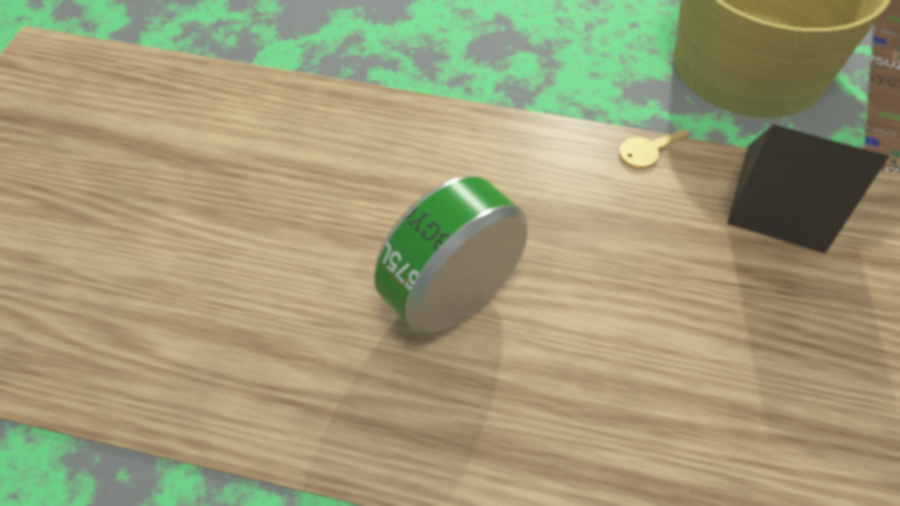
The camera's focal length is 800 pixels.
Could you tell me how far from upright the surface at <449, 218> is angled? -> 81 deg
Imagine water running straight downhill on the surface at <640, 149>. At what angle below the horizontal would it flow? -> 0 deg
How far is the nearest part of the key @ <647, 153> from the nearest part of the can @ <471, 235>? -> 11.7 centimetres
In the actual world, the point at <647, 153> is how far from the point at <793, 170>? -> 10.3 centimetres
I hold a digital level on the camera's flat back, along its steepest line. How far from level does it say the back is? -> 36 deg
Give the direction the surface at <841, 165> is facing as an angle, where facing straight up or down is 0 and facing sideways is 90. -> 90 deg
